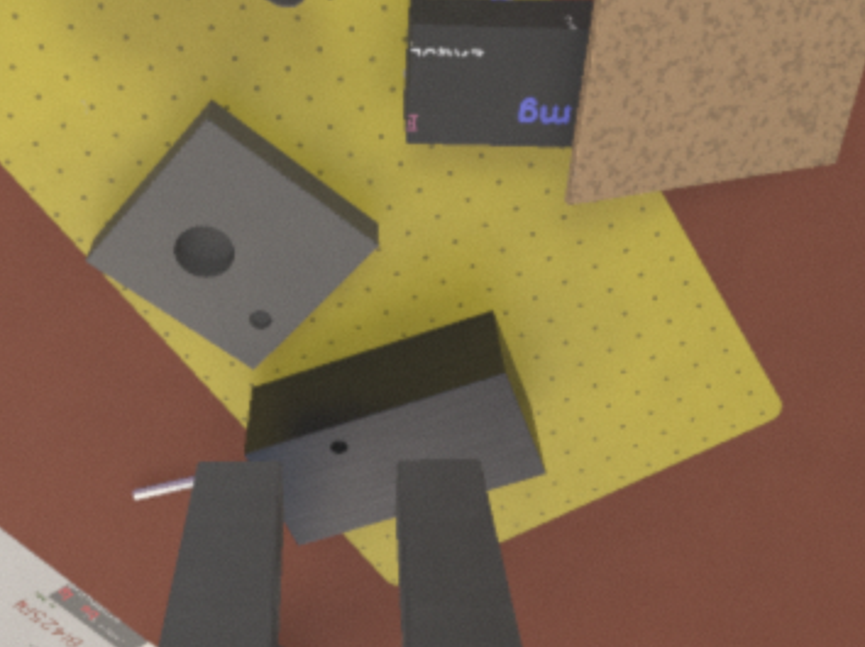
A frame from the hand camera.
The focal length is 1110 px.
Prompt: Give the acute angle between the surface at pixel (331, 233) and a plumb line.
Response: 89°

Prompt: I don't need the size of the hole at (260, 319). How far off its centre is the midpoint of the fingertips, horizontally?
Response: 200mm

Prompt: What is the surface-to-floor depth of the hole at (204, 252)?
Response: 14mm

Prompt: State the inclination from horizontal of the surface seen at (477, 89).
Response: 0°

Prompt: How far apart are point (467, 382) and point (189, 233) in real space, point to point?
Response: 140mm

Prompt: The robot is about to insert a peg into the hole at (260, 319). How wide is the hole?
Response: 11mm

